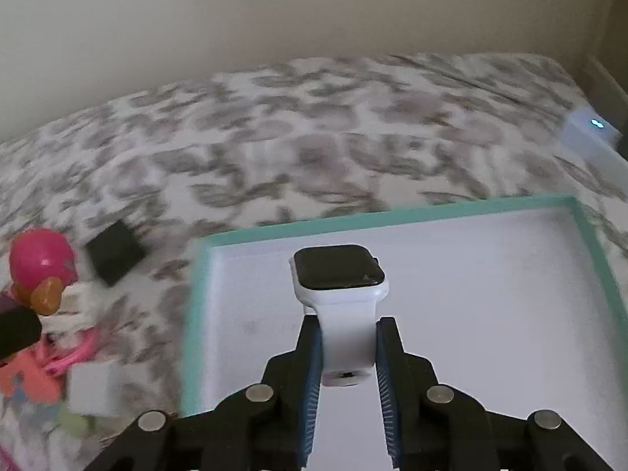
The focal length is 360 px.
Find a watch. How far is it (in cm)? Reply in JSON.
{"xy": [343, 283], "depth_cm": 11.6}
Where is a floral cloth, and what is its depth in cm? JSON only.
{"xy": [314, 137], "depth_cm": 32.5}
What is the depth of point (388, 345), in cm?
9.9
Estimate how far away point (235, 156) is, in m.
0.327
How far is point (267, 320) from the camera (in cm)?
23.7
